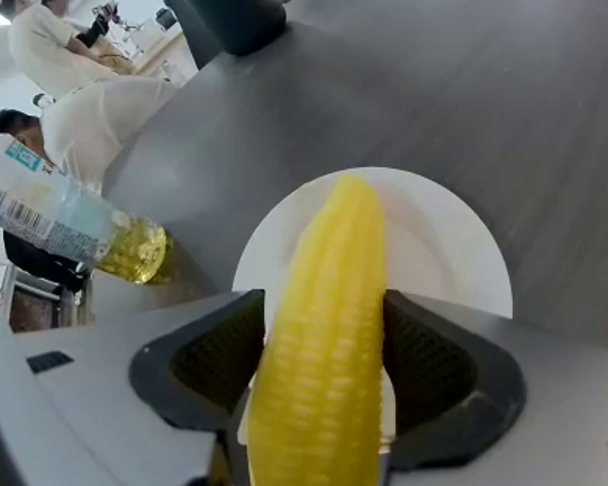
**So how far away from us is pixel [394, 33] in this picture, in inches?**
7.0 inches

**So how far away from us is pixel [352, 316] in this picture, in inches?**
3.5 inches

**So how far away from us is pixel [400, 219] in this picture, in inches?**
5.2 inches

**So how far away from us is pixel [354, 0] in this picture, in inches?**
9.4 inches

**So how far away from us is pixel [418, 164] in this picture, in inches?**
5.4 inches

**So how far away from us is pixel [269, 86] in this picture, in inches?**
9.7 inches

